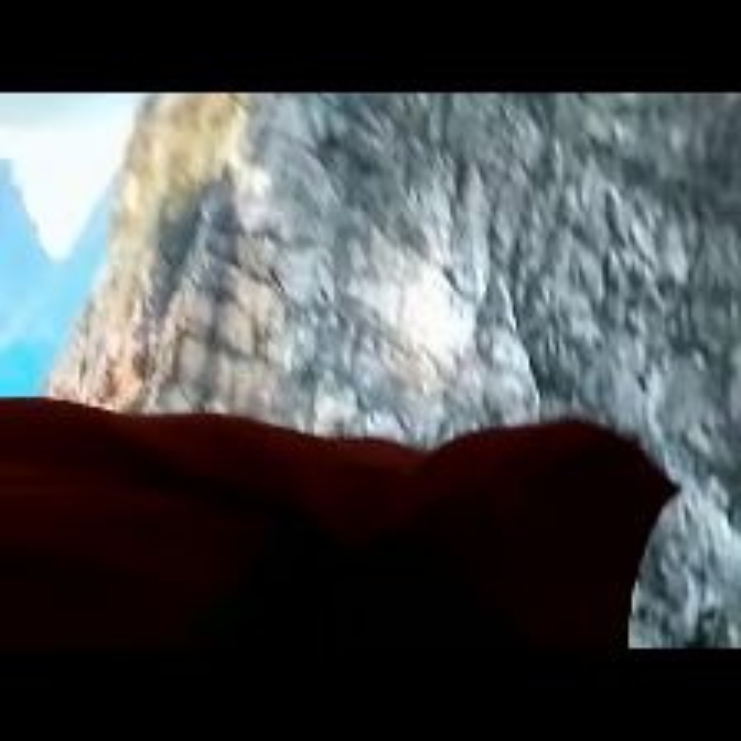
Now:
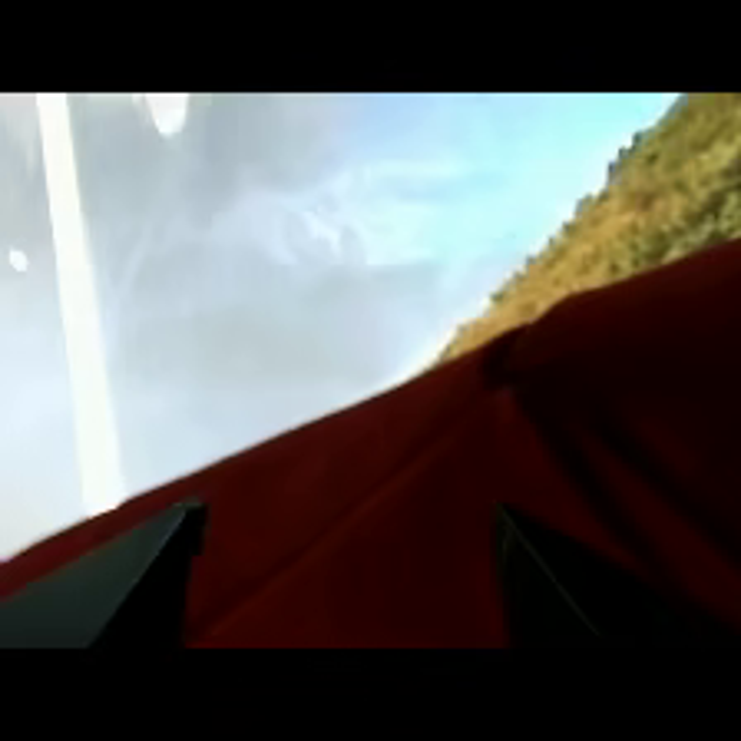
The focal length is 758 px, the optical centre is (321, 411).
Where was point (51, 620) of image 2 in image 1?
on the gripper
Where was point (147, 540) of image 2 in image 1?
on the gripper
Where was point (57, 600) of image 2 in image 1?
on the gripper
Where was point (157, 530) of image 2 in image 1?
on the gripper
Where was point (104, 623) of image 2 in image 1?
on the gripper
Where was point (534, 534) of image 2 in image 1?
on the gripper
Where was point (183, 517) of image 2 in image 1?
on the gripper
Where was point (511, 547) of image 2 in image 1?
on the gripper
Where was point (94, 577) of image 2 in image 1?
on the gripper
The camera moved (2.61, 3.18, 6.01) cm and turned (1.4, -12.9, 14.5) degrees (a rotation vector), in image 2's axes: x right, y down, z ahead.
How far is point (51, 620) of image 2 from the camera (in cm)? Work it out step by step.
In image 1: it moves with the camera, so can't triangulate
Estimated depth: about 10.8 cm
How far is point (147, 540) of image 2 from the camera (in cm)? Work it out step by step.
In image 1: it moves with the camera, so can't triangulate
Estimated depth: about 14.0 cm
